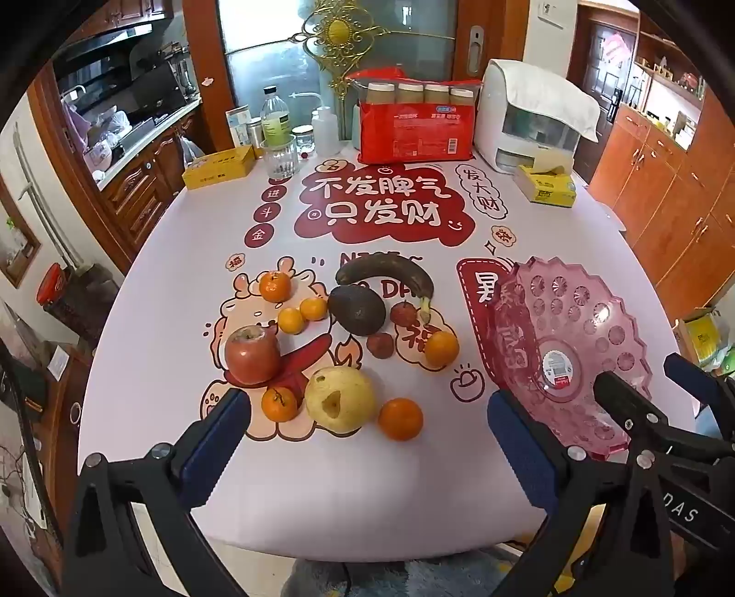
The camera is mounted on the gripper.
Is the yellow tissue box at (544, 183) at a shallower depth than the blackened banana at (386, 273)?
Answer: No
Quick check: how far is the yellow pear at (340, 399) from the white dispenser box at (528, 120) in m? Tell me briefly.
Answer: I'd say 0.675 meters.
If you measured straight from the yellow tissue box at (544, 183) to the dark avocado at (356, 309) with a ruler, what would you get in m? Tell me briefly.
Answer: The distance is about 0.520 meters.
From the camera's point of view, which is nearer: the dark avocado at (356, 309) or the yellow carton at (219, 167)? Tell me briefly.
Answer: Closer: the dark avocado
I'd like to know which is nearer the camera: the pink plastic fruit plate at (573, 321) or the white dispenser box at (528, 120). Tell me briefly.
Answer: Should be the pink plastic fruit plate.
